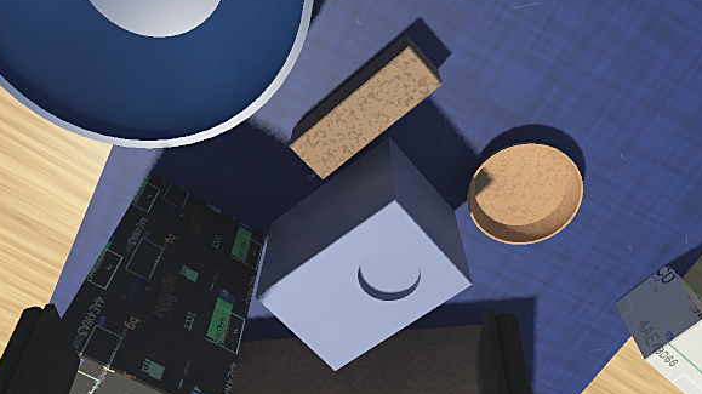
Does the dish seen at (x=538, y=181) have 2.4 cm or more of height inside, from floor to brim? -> No.
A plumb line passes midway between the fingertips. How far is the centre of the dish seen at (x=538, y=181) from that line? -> 14.5 cm.
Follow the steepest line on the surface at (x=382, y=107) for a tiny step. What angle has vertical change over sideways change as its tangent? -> 0°.
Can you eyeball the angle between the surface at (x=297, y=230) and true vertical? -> 0°.
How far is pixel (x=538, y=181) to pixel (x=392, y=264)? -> 10.7 cm.
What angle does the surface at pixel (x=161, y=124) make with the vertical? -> 35°.
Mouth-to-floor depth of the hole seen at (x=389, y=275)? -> 0.5 cm.
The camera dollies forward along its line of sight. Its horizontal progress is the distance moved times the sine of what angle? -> 29°.
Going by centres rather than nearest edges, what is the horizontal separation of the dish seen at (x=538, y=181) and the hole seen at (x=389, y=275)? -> 7.9 cm.
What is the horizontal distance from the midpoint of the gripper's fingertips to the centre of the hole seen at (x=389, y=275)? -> 11.2 cm.
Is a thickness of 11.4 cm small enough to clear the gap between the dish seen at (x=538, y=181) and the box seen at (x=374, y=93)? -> No.
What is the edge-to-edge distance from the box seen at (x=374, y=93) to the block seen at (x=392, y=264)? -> 1.1 cm.
